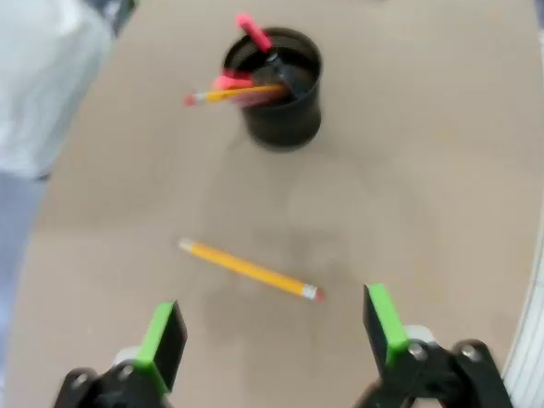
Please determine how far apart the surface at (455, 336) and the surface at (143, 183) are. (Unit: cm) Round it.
38 cm.
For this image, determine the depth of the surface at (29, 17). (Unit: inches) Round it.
14 in.
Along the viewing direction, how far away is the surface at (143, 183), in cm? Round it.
36 cm.
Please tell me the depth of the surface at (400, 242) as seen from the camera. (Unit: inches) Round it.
12 in.
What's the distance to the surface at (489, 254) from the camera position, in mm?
300 mm.
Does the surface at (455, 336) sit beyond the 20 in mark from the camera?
No.
